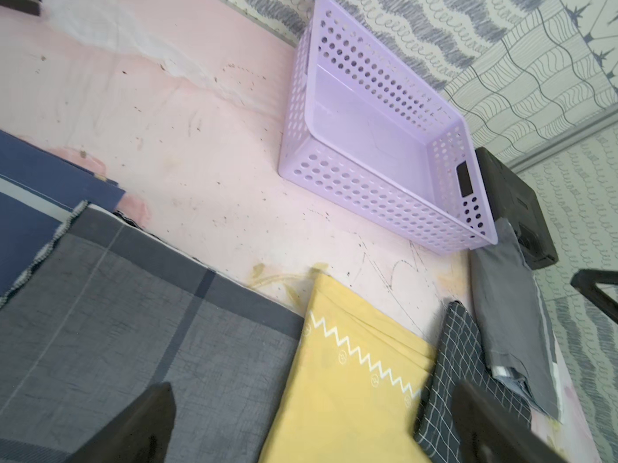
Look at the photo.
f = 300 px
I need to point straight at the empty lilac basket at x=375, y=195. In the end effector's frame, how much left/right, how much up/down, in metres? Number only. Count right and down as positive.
[0.074, 0.034]
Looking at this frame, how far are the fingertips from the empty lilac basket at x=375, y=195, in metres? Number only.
0.283
